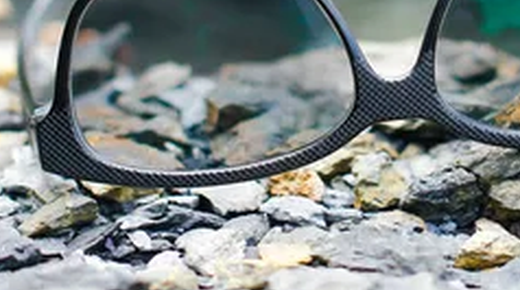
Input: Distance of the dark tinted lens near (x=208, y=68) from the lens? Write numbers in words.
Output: Three hundred ninety-eight millimetres.
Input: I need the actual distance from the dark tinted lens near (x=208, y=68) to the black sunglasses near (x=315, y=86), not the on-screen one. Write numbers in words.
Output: Forty-four millimetres.
